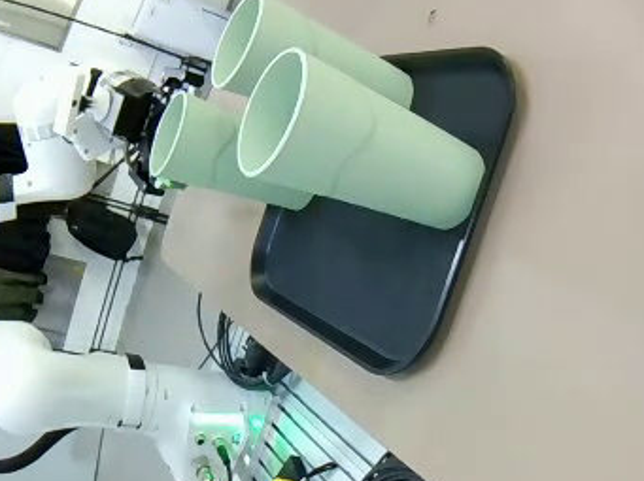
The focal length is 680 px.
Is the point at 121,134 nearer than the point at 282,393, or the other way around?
the point at 121,134

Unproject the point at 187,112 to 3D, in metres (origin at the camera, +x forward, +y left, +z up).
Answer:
(0.604, 0.120, 0.117)

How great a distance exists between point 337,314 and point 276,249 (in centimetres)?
16.1

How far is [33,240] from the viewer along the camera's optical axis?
3.775 meters

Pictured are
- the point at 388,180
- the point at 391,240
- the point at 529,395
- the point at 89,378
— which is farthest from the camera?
the point at 89,378

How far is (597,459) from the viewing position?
0.334m

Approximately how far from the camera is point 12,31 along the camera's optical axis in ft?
12.546

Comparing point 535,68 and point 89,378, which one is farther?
point 89,378

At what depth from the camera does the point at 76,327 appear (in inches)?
163.42

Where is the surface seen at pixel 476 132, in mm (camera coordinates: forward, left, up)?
(500, -114, 82)

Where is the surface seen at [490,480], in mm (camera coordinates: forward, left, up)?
(394, -104, -145)

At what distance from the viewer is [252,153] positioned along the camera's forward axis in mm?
452

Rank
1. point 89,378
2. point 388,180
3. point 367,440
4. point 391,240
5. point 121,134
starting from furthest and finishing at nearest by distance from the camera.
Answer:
point 89,378 → point 121,134 → point 367,440 → point 391,240 → point 388,180

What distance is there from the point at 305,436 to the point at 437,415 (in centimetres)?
43.9

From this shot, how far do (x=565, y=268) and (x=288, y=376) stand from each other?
0.598 meters

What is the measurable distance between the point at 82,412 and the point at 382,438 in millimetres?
546

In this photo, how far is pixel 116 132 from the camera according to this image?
80.6 cm

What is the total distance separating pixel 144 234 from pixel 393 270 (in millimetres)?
3829

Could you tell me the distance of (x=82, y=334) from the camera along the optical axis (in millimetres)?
4161

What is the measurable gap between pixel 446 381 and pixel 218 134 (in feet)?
1.019

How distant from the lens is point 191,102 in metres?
0.613

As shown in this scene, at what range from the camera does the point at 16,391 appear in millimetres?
820

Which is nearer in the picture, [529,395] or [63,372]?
[529,395]
